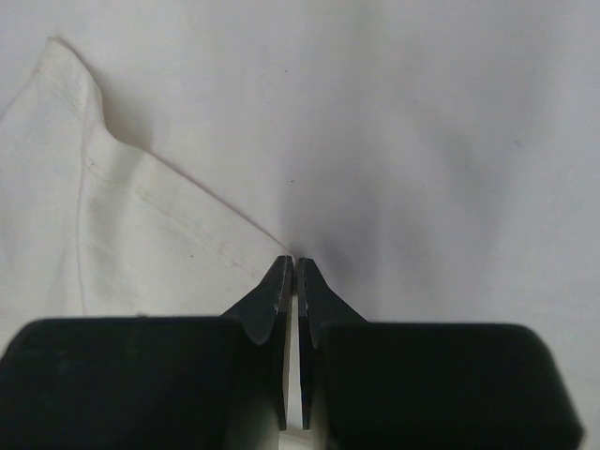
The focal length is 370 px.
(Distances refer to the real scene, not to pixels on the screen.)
Q: Please determine how far apart pixel x=43, y=174 and pixel x=98, y=99 are. Tell me briefly.
A: 5.1 centimeters or so.
Q: If I'm looking through this camera, how far away is pixel x=98, y=99? Answer in a sentence.
A: That's 16.8 centimeters.
Q: closer to camera: pixel x=5, y=113 or pixel x=422, y=128? Answer in a sentence.
A: Pixel x=422, y=128 is nearer.
Q: Tell me the distance between pixel x=573, y=334 and pixel x=135, y=56. Tell me briefly.
A: Roughly 21.2 centimeters.
Q: Depth ordering question: pixel x=573, y=334 in front of pixel x=43, y=174 relative to the camera? (yes/no)
A: yes
Q: Determine the distance from pixel x=422, y=128 to pixel x=5, y=113. Answer in a sentence.
A: They're about 20.2 centimeters apart.
Q: How far from the camera would you say pixel x=135, y=56 is? Tell me briefly.
A: Somewhere near 16.4 centimeters.
Q: what is distance of pixel x=40, y=215 to the camera
Answer in a sentence.
A: It's about 18.6 centimeters away.
